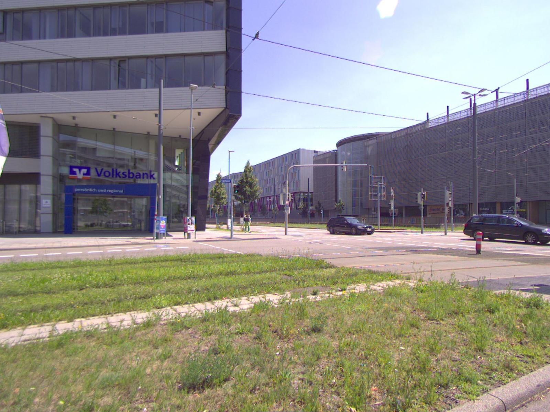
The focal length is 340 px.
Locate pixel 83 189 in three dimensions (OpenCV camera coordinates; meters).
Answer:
(-14.34, -1.20, 26.04)

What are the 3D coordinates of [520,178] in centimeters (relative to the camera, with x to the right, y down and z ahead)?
(4394, -475, 5892)

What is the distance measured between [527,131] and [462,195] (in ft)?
53.2

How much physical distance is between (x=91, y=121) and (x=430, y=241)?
84.3 feet

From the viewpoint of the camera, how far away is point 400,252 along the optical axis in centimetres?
1229

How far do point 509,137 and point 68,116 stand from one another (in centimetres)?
6942

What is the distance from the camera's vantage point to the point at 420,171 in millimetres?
78130

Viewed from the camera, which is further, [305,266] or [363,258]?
[363,258]

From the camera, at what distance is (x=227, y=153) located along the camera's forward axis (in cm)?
3865

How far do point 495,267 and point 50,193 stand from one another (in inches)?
1114

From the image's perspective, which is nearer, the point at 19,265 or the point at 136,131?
the point at 19,265

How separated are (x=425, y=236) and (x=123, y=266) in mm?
18262

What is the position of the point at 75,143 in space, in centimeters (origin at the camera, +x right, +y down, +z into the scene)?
(-1625, -493, 2840)

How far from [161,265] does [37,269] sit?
3.02 m

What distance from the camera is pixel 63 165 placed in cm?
2778

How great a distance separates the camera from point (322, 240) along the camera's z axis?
707 inches

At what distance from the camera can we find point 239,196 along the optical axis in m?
33.5

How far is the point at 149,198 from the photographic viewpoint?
91.9 ft

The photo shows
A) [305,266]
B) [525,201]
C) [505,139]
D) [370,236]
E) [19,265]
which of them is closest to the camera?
[305,266]

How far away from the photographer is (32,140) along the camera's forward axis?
2712cm

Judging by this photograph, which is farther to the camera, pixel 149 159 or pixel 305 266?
pixel 149 159

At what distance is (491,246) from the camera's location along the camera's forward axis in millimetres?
14908

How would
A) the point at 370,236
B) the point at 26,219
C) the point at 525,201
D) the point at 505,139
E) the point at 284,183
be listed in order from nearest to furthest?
1. the point at 370,236
2. the point at 284,183
3. the point at 26,219
4. the point at 525,201
5. the point at 505,139
